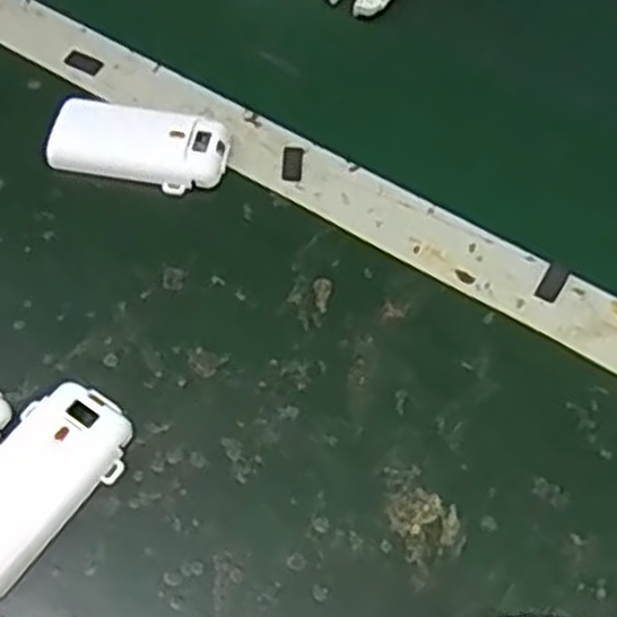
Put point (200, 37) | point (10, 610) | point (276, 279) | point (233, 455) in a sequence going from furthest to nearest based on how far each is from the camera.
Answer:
point (200, 37), point (276, 279), point (233, 455), point (10, 610)

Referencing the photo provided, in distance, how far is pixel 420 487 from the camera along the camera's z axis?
1.249ft

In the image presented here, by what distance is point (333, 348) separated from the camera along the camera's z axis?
414 millimetres

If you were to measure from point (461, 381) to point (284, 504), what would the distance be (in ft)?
0.334

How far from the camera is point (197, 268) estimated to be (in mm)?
433

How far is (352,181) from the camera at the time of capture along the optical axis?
47.3 centimetres

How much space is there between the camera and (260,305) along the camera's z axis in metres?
0.425

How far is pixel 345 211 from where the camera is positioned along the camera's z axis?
0.460 meters

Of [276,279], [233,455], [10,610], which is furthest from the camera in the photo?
[276,279]

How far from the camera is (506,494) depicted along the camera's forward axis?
1.252 feet

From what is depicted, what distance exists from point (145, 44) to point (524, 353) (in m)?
0.356

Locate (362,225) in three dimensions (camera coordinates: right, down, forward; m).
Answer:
(0.026, -0.042, 0.456)

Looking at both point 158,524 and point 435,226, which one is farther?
point 435,226

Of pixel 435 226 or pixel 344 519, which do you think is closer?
pixel 344 519

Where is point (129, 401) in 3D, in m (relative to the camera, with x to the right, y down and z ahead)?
(-0.081, 0.042, 0.388)

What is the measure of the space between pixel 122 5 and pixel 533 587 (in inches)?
18.49

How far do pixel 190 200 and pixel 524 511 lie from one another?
0.224m

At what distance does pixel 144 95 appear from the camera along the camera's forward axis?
498 mm

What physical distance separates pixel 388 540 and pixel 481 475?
5.2cm

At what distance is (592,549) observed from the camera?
1.219ft

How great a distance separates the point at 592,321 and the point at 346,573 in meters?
0.174

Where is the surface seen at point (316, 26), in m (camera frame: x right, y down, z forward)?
(0.004, -0.184, 0.581)
